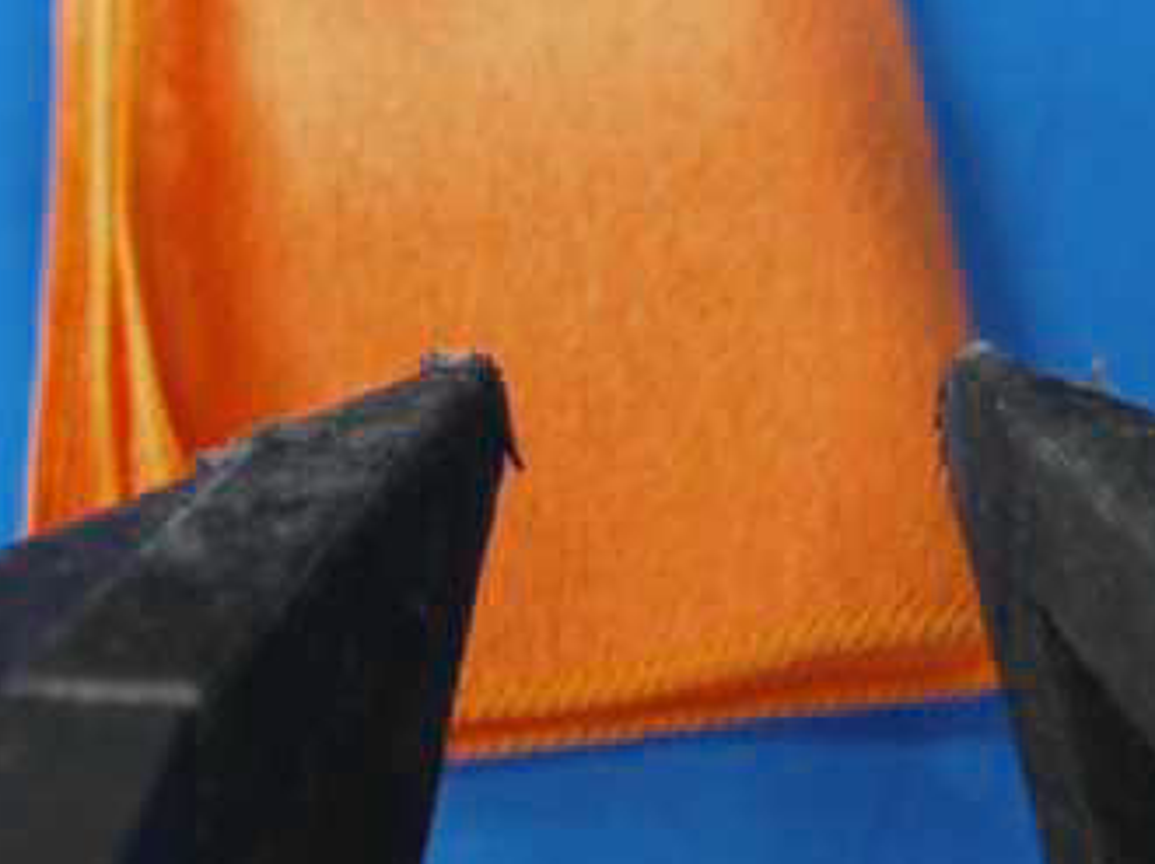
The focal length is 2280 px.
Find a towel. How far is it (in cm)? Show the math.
Position in the image: (565, 103)
Opposite edges: (38, 340), (944, 220)
Apparent size = sqrt((944 - 38)**2 + (340 - 220)**2) = 914 px
Real size ~ 14.5 cm
Depth = focal length * real size / apparent size = 2280 * 14.5 / 914 = 36.2 cm
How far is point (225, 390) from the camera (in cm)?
35.2
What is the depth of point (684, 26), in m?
0.377
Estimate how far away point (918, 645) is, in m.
0.319
